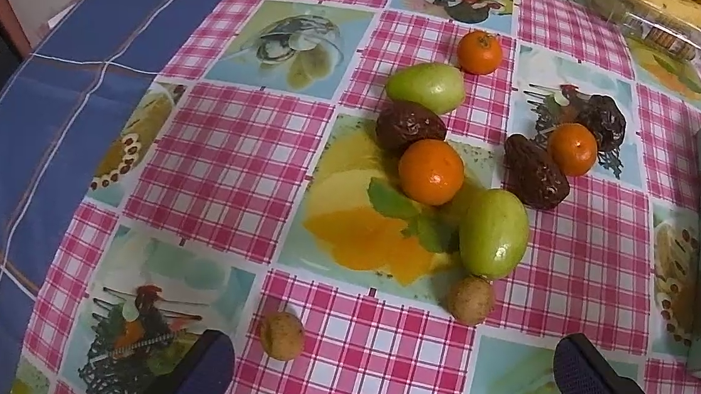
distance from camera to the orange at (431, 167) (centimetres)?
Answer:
21.1 centimetres.
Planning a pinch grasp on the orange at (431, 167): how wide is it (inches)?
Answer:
1.4 inches.
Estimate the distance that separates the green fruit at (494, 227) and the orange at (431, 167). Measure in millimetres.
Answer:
48 millimetres.
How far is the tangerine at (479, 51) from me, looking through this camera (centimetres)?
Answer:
26.3 centimetres.
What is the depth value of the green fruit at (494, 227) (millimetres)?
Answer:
194 millimetres.
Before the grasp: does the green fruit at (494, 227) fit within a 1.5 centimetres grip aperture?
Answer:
No.
